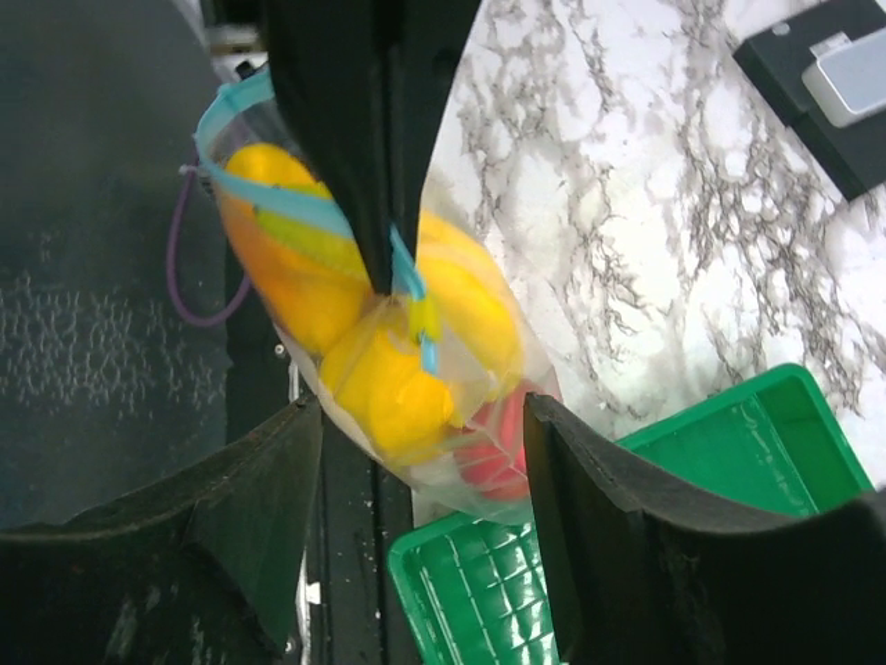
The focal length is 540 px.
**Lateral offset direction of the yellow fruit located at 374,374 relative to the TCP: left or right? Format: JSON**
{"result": "left"}

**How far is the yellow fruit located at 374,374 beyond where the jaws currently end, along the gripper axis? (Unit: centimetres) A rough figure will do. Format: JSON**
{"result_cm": 6}

